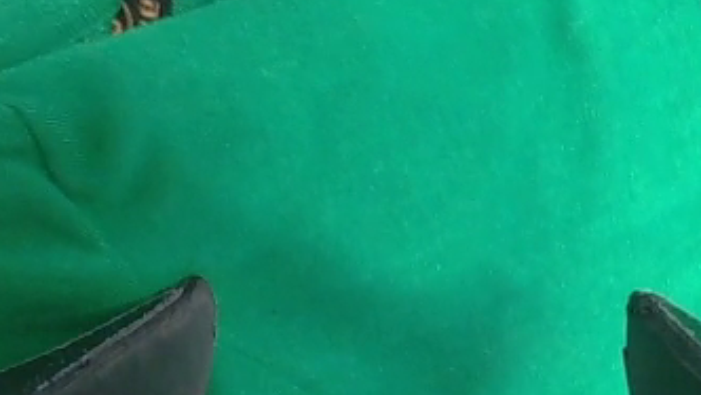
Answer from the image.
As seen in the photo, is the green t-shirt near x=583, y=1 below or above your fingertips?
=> Above.
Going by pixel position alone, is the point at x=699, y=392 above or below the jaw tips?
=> Below.
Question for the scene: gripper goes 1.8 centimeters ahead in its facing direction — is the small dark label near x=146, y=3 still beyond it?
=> Yes.
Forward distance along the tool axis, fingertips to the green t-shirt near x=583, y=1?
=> 7.4 centimeters.
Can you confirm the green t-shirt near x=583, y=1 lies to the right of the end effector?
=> Yes.
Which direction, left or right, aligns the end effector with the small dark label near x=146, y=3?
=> Left.
